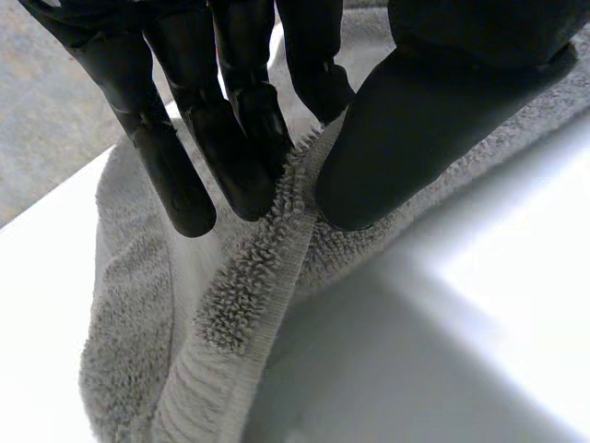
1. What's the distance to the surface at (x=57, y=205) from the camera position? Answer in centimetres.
50.0 cm
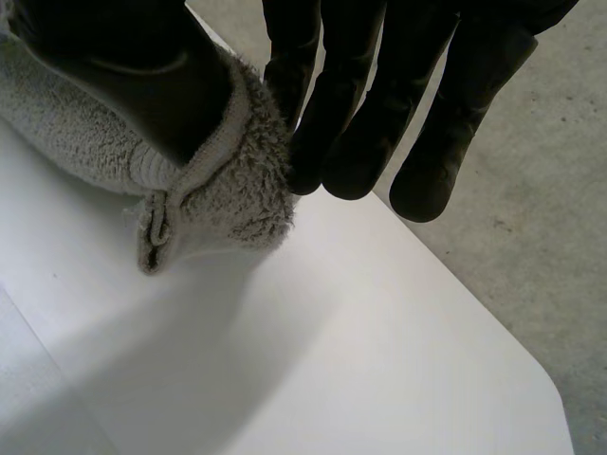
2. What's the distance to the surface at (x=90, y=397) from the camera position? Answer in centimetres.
17.6 cm
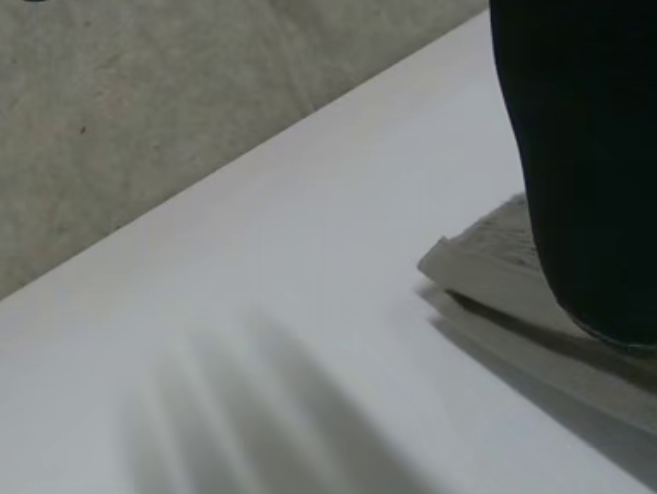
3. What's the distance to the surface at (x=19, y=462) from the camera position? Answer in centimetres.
35.4 cm
